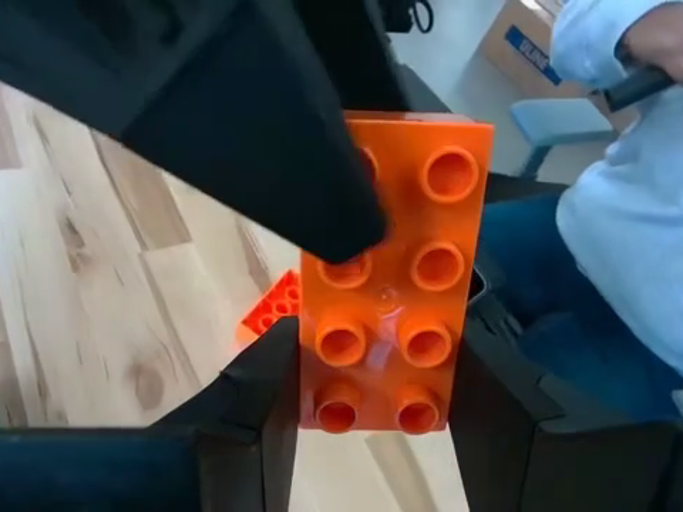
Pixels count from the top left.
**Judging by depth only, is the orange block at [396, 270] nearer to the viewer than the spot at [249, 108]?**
no

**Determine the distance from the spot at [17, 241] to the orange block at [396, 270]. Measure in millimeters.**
It's about 320 millimeters.

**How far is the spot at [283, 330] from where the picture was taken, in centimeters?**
Approximately 9 centimeters.

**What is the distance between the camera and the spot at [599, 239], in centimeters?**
It's 55 centimeters away.

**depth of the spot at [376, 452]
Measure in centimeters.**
Looks like 31 centimeters.

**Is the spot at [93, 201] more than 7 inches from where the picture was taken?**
yes

